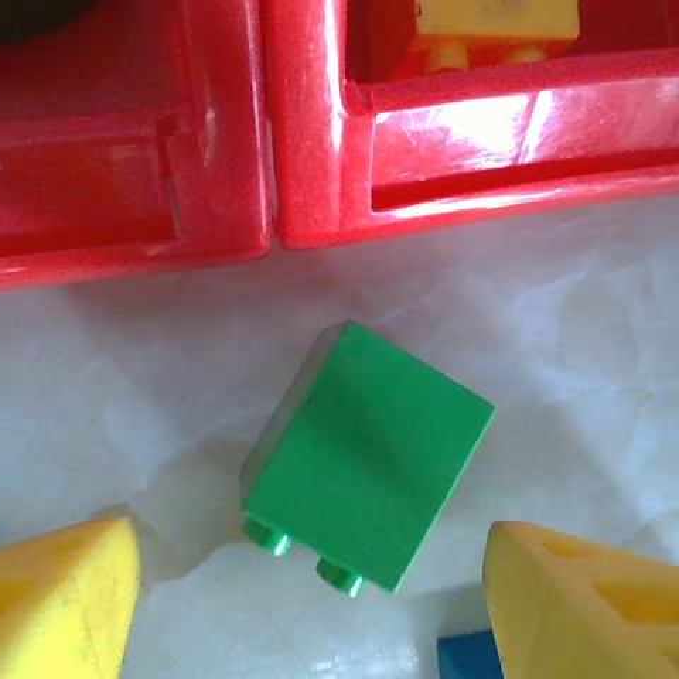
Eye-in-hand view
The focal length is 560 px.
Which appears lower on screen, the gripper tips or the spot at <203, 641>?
the spot at <203, 641>

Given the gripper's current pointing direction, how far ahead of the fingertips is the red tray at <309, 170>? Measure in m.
0.021 meters

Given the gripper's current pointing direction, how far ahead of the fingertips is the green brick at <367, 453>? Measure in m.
0.009 meters

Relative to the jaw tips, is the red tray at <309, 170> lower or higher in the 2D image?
higher

